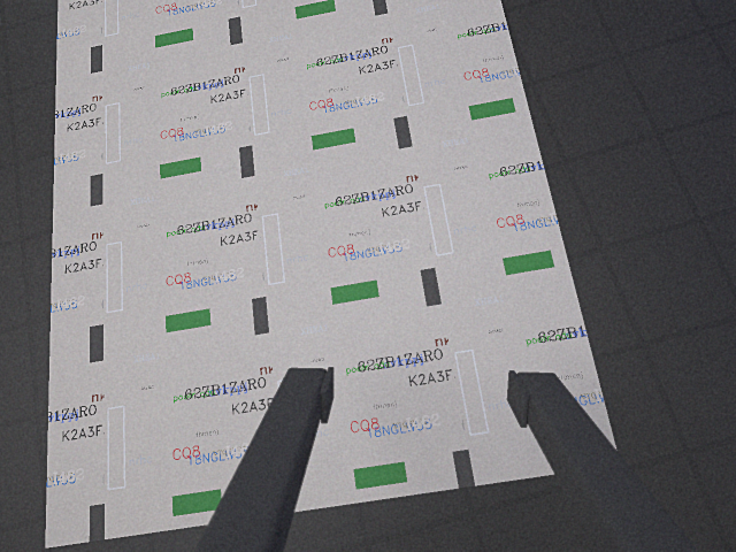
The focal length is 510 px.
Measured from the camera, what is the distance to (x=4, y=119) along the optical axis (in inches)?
9.55

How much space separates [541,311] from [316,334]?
86 millimetres

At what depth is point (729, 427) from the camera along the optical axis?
171mm

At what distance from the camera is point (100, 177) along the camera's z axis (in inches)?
8.96

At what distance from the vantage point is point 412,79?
0.220m

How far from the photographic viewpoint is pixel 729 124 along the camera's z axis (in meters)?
0.197

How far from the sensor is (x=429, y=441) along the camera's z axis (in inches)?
7.17

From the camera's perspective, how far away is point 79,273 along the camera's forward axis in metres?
0.217

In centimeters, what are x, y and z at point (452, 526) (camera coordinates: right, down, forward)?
(2.9, 8.7, 17.5)

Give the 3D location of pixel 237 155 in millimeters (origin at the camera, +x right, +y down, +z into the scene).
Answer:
(-56, -52, 221)

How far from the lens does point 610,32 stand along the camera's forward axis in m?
0.214

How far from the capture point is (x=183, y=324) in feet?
0.674

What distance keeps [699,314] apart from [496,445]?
3.48 inches

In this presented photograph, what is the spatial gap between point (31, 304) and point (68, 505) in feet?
0.272

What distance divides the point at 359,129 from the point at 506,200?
6.9 cm

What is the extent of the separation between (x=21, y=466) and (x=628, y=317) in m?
0.238

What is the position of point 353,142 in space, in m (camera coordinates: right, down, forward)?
(-0.006, -0.057, 0.216)
